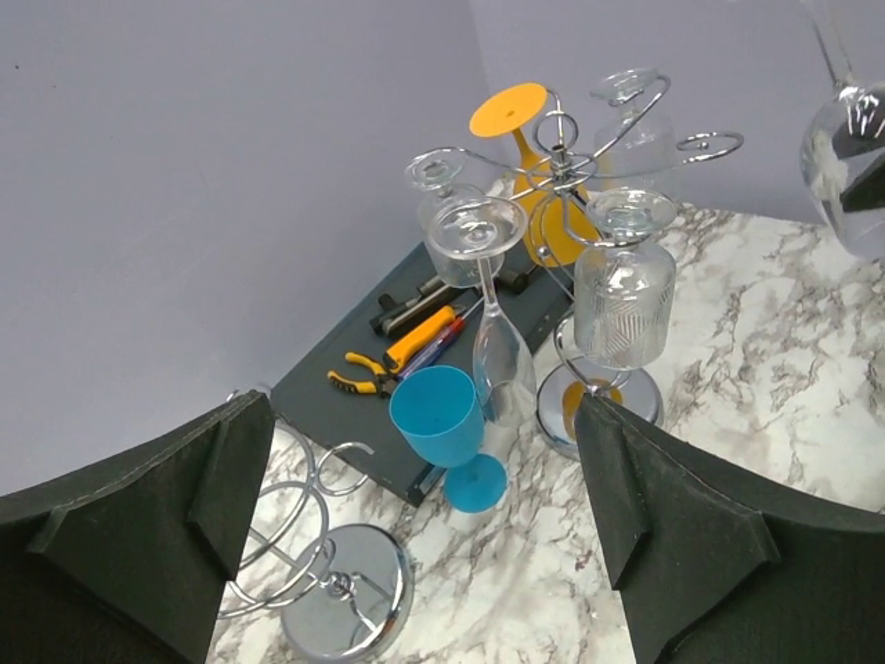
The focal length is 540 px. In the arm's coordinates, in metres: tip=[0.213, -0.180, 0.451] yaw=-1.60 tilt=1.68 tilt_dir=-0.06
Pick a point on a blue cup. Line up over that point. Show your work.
Blue cup: at (434, 404)
Spot straight below the gripper: below the image
Error right in the image ≈ -0.092 m
Error up in the image ≈ 0.265 m
Image right, in the arm's axes = (cos(yaw), sin(yaw)) = (cos(-1.60), sin(-1.60)) = (-0.029, -1.000)
Image up, in the arm's axes = (-sin(yaw), cos(yaw)) = (1.000, -0.029)
Move = error right × image right + error up × image up = -0.092 × (-0.029, -1.000) + 0.265 × (1.000, -0.029) = (0.268, 0.084) m
Goal = tip + move = (0.213, -0.180) + (0.268, 0.084) = (0.481, -0.096) m
Length of the move = √(0.268² + 0.084²) = 0.281 m
Already lined up (within 0.02 m)? 0.281 ≥ 0.02, so no
